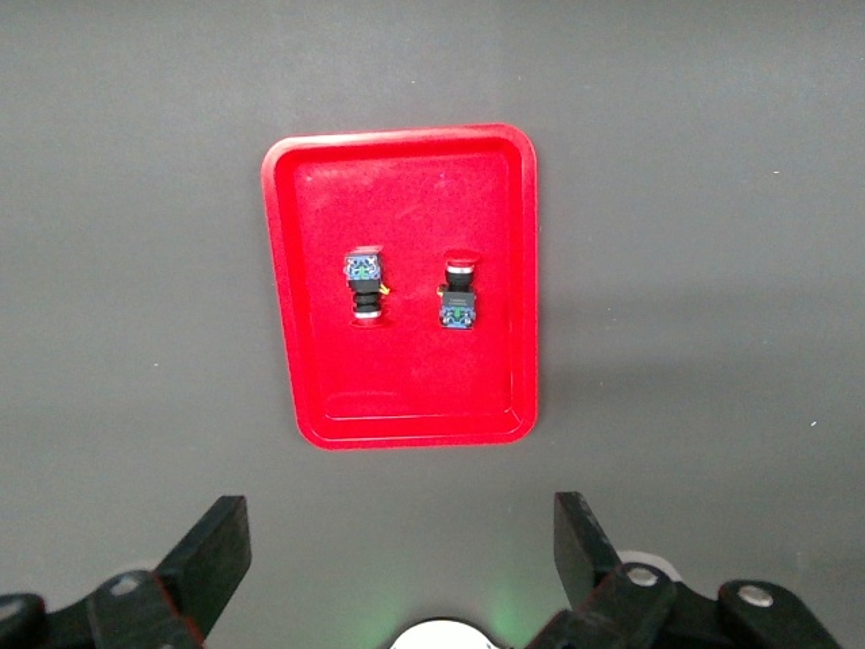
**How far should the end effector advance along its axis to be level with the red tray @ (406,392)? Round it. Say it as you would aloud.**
forty-three centimetres

